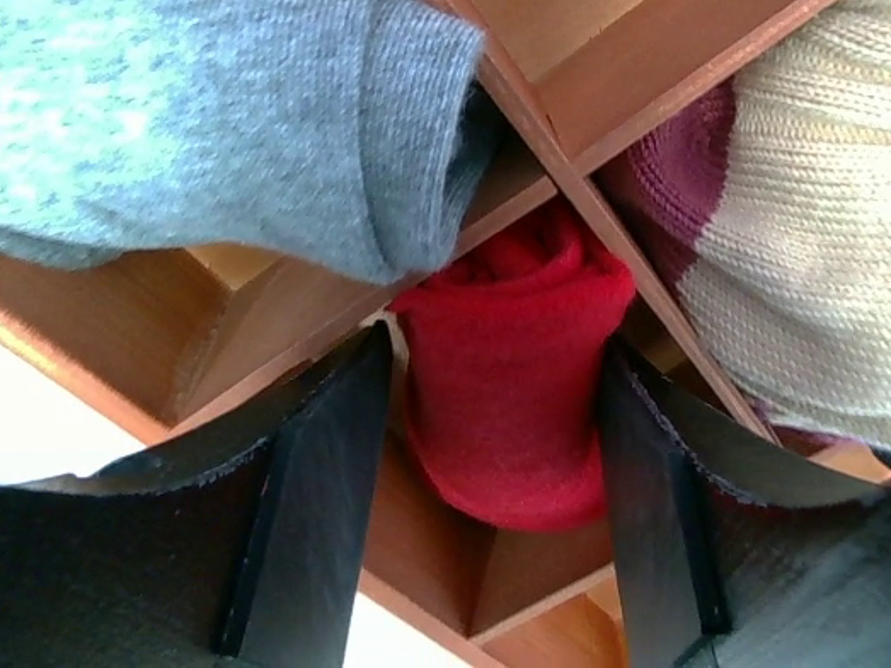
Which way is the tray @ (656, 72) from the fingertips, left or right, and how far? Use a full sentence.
The lateral shift required before the jaws line up with the tray @ (656, 72) is 3.0 cm to the right.
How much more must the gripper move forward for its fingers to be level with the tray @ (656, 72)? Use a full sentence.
The gripper's remaining advance to be level with the tray @ (656, 72) is 1.7 cm.
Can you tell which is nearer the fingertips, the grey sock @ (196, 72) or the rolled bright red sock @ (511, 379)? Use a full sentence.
Among the grey sock @ (196, 72) and the rolled bright red sock @ (511, 379), the end effector's fingertips are closer to the rolled bright red sock.
